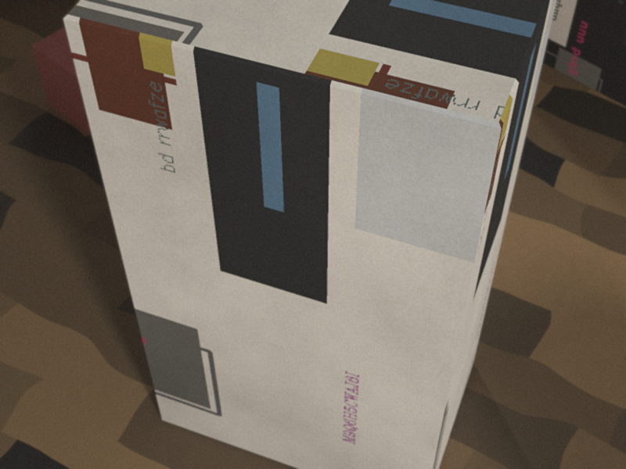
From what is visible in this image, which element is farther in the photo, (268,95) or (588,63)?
(588,63)

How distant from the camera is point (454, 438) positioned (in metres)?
0.329

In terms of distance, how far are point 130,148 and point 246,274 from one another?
4.6 centimetres

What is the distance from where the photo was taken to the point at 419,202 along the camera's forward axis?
20.4cm

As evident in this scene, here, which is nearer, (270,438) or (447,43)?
(447,43)

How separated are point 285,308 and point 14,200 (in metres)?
0.195

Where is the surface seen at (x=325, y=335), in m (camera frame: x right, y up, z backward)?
(0.003, -0.027, -0.255)

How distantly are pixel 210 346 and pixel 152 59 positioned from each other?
107 millimetres

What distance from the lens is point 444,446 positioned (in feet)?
1.048

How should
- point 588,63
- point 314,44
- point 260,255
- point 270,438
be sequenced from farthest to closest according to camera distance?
point 588,63, point 270,438, point 260,255, point 314,44

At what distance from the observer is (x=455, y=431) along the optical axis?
331 millimetres

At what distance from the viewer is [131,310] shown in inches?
14.37

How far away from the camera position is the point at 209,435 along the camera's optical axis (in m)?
0.328

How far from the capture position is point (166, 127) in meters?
0.216

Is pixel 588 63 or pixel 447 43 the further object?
pixel 588 63

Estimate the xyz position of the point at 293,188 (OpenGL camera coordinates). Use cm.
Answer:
(-0.4, 1.0, -21.6)

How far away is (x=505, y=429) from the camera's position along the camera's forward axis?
13.04 inches

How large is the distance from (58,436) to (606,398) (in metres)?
0.194

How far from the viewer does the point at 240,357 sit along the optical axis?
11.05 inches

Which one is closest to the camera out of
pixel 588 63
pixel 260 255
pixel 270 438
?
pixel 260 255

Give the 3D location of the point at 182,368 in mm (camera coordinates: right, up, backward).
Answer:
(-41, -42, -299)

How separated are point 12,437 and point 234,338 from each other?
4.21 inches

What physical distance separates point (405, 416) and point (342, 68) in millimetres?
118
